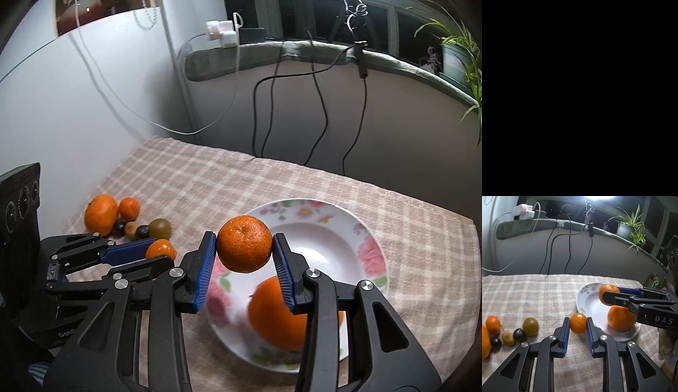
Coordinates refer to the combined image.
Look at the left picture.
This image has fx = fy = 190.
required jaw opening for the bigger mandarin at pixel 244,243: 1.4 inches
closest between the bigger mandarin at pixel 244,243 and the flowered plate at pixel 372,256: the bigger mandarin
